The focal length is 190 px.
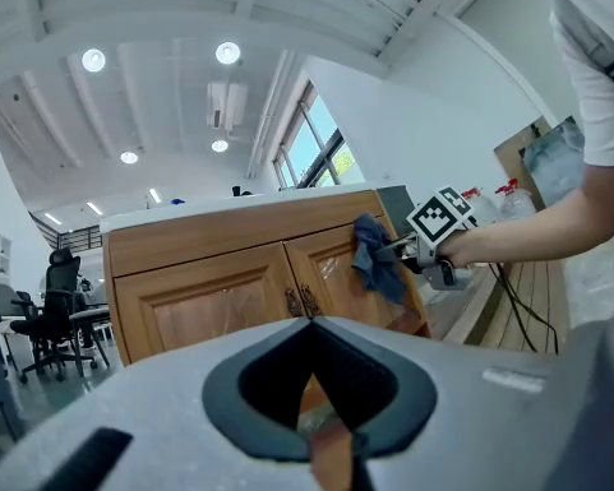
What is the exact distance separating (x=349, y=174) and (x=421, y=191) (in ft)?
5.973

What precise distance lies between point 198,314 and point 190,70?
566.6 cm

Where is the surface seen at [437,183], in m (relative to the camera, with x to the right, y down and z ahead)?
(1.606, -0.739, 2.024)

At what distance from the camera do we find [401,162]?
236.6cm

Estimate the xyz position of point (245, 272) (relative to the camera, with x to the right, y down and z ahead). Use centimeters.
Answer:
(-9.9, 4.5, 30.4)

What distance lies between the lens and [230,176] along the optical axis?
6.584 m

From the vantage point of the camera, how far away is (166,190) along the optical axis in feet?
18.012

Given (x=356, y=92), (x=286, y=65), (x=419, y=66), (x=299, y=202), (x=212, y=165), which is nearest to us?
(x=299, y=202)

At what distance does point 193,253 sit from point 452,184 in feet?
8.400

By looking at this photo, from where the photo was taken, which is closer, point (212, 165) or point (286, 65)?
point (286, 65)

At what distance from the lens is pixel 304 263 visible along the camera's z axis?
35.2 centimetres

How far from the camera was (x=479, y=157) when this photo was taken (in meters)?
1.505

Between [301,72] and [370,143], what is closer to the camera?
[370,143]

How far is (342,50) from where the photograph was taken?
1528 millimetres

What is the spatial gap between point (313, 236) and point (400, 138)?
269.9 centimetres

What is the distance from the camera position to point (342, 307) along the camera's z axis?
1.211 feet

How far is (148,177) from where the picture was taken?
202.38 inches

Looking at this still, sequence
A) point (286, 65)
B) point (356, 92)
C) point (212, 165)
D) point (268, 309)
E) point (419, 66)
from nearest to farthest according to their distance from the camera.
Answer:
point (268, 309)
point (419, 66)
point (356, 92)
point (286, 65)
point (212, 165)

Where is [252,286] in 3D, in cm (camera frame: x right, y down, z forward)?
(-8.9, 6.8, 30.6)

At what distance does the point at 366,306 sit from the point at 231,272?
0.915ft

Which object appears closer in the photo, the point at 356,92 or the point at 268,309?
the point at 268,309

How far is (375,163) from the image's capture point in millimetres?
2750

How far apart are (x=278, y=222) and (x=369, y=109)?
3.178m
